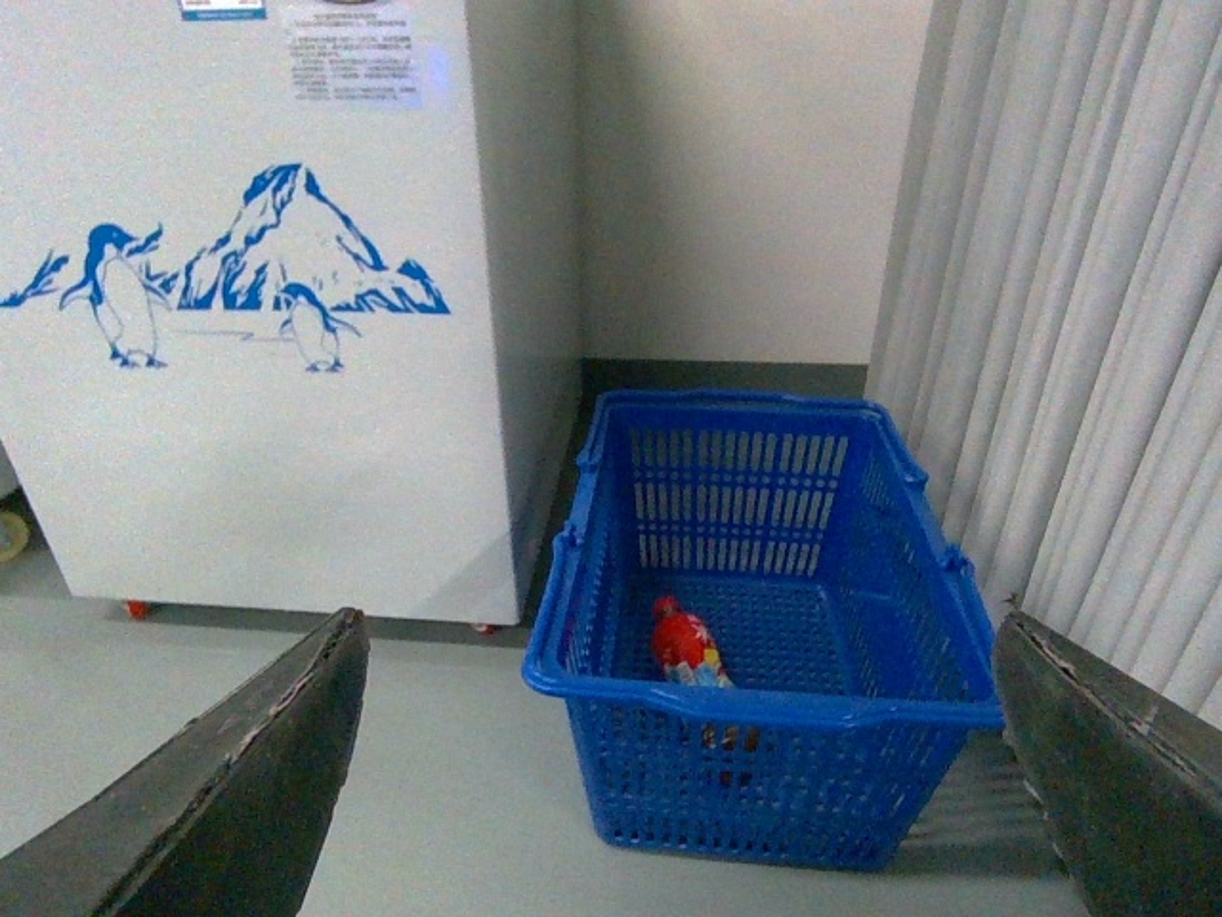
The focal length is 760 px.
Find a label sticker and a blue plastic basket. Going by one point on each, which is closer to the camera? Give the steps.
Label sticker: at (354, 56), depth ≈ 51.9 cm
Blue plastic basket: at (774, 511), depth ≈ 88.1 cm
Comparison: 51.9 < 88.1
Answer: label sticker
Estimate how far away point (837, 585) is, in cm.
87.2
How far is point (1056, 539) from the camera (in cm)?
64.2
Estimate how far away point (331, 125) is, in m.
0.542
